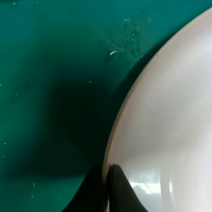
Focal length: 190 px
[INFO] depth to the point at (7, 124) (cm): 9.5
[INFO] range to the point at (95, 72) (cm): 9.5
[INFO] the point at (58, 78) z distance from camera (cm): 9.4
[INFO] estimated depth of the point at (85, 27) (cm): 9.1
